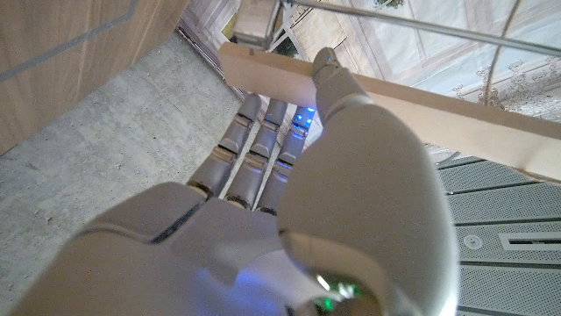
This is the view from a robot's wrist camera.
Input: closer to camera: the spot at pixel [78, 25] or the spot at pixel [114, 84]?
Output: Should be the spot at pixel [78, 25].
Input: How far off is the spot at pixel [465, 257] from the spot at pixel [482, 227]?
Output: Somewhere around 17.7 cm.
Input: Measure the straight-line distance from the spot at pixel [78, 25] to the spot at pixel [99, 29].
Output: About 5.0 cm apart.
Input: What's the camera's distance to the spot at pixel [99, 29]?
Output: Roughly 30.4 cm.
Input: The spot at pixel [482, 227] — depth?
Output: Roughly 104.5 cm.
